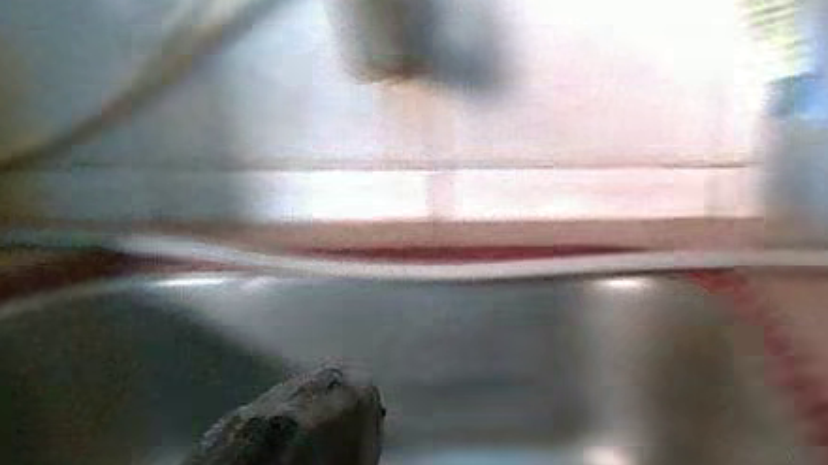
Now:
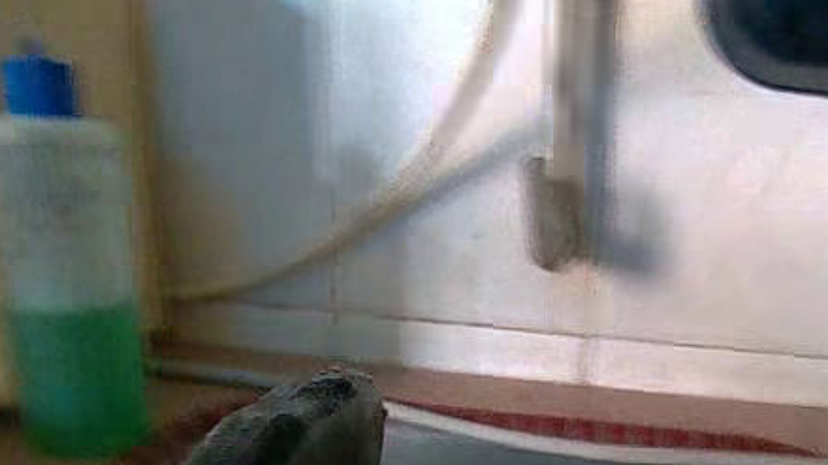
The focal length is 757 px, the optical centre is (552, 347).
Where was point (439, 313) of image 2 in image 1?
[271, 157]
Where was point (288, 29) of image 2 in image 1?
out of view
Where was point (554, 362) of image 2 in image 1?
[403, 200]
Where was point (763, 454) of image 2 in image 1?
[618, 257]
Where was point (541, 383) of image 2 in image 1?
[393, 223]
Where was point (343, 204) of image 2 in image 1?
[141, 39]
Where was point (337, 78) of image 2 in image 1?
out of view
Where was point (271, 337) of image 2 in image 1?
[91, 204]
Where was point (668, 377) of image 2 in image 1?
[528, 203]
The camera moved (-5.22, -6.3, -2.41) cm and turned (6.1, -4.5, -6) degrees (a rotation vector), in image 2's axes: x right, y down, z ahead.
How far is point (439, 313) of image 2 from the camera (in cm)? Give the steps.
In image 1: (271, 157)
Lens distortion: small
Without the rotation = (271, 157) rotated by (-6.1, 4.5, 6) degrees = (358, 220)
Parallax in y = 220 − 313 = -93 px
Pixels from centre = 220 − 347 = -127 px
Depth = (focal length × move down − pixels from centre × move ahead) ÷ parallax = (757 × (-6.3) − (-127) × (-2.41)) ÷ (-93) = (-4769.1 − 306.07) ÷ (-93) = -5075.17 ÷ (-93) = 54.6 cm
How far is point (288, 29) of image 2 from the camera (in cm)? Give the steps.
In image 1: out of view, so can't triangulate
Depth ≈ 50.1 cm
